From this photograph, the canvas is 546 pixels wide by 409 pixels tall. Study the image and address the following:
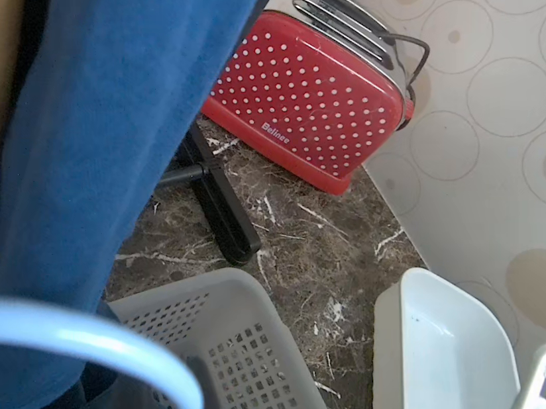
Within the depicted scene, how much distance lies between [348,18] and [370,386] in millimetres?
431

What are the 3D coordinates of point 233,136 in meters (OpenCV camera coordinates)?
(-0.063, -0.099, 0.681)

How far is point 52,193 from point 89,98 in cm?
2.7

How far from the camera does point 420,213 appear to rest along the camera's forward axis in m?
0.844

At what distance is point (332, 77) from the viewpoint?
0.579 m

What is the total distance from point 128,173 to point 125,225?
0.028 metres

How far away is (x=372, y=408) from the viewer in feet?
1.948

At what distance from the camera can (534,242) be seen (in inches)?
29.09

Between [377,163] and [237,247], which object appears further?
[377,163]

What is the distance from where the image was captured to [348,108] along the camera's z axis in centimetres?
60.8

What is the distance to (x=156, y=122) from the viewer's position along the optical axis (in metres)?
0.093

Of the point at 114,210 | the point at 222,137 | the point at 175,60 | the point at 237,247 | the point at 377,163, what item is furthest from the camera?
the point at 377,163

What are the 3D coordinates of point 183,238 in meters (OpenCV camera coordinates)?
(-0.112, 0.039, 0.550)

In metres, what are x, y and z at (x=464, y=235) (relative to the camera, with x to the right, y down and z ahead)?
(0.282, 0.037, 0.803)

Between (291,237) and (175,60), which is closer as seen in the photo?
(175,60)

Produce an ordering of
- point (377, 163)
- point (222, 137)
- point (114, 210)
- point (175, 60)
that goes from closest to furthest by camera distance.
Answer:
point (175, 60), point (114, 210), point (222, 137), point (377, 163)

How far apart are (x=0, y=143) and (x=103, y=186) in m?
0.076

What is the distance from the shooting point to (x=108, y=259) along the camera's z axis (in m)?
0.122

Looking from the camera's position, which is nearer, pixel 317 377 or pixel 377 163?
pixel 317 377

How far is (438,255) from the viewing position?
2.755 ft

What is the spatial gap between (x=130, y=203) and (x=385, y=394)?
0.522 m

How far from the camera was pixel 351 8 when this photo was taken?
0.632m

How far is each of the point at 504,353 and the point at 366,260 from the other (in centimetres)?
17.9
